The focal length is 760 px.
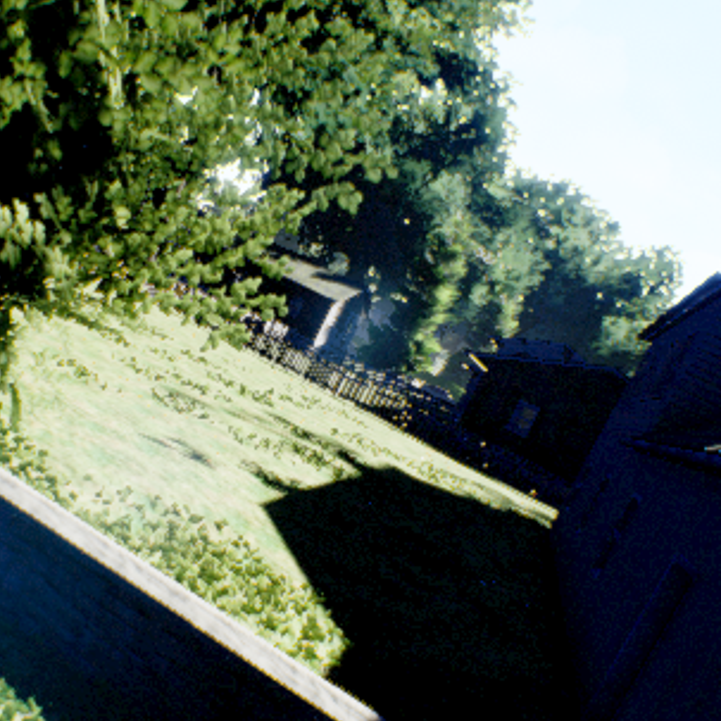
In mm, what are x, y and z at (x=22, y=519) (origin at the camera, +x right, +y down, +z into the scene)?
(-2411, 1139, 5083)

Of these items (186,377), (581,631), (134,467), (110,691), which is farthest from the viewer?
(186,377)

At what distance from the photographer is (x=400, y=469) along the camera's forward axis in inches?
865

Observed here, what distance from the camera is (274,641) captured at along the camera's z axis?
6964 millimetres

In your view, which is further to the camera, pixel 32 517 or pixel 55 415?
pixel 55 415

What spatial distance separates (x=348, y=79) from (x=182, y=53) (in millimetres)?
26446

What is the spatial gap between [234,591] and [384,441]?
63.7ft

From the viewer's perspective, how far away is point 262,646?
4.78 metres

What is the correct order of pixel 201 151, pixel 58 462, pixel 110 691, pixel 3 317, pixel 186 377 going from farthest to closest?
pixel 186 377, pixel 58 462, pixel 110 691, pixel 201 151, pixel 3 317

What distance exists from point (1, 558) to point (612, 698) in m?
7.22

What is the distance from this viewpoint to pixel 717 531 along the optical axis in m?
8.20

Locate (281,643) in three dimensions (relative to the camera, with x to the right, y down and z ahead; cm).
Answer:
(-76, 262, 684)

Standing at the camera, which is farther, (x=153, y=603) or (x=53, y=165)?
(x=153, y=603)

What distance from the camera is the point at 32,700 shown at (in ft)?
14.1

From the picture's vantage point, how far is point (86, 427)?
10.6m

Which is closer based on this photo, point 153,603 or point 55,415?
point 153,603

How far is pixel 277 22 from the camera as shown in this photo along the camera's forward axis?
14.2 ft

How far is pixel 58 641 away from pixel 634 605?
732cm

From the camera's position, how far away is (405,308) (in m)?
64.4

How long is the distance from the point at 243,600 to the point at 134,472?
117 inches

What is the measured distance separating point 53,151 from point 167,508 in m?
6.26

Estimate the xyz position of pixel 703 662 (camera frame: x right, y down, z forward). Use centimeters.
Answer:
(278, 253, 663)

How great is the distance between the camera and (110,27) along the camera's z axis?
3.34m
